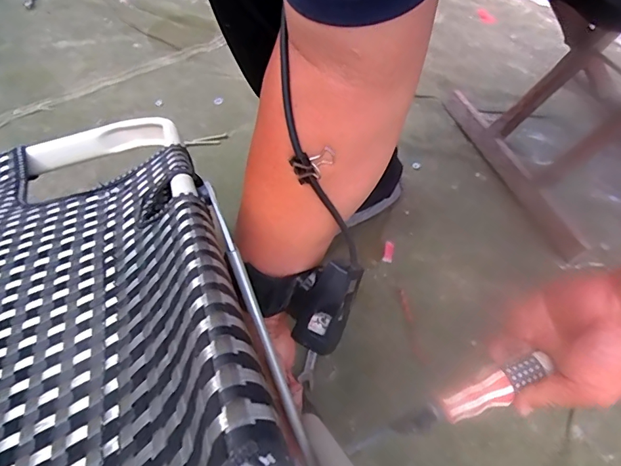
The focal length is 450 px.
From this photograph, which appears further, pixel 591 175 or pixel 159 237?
pixel 591 175

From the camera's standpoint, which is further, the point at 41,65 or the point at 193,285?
the point at 41,65

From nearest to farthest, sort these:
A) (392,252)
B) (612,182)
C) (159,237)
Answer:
1. (159,237)
2. (392,252)
3. (612,182)

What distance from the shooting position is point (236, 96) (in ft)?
2.419

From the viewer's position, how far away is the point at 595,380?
0.330m

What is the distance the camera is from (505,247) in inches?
23.67

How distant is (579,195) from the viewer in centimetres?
64.8

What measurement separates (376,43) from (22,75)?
740 mm

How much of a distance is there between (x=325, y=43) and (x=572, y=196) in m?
0.540

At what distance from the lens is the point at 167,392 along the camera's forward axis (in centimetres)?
16.3

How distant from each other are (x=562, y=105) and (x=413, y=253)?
0.382 m

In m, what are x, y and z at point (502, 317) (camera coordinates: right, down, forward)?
(0.224, 0.097, 0.535)

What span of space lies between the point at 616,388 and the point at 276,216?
0.267 meters

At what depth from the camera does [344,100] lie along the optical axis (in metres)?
0.275

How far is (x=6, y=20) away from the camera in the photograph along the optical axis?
2.810ft

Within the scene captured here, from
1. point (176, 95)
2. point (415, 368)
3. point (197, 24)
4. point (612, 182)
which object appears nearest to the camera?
point (415, 368)

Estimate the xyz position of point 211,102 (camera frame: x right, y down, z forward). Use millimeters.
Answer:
(-161, -214, 730)

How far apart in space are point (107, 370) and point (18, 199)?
0.254 m

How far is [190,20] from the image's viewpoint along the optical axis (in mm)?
851

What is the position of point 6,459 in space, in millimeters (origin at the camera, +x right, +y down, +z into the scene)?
(-115, 85, 176)

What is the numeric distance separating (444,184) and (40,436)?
1.878 feet

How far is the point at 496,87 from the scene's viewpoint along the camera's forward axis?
75.5 centimetres
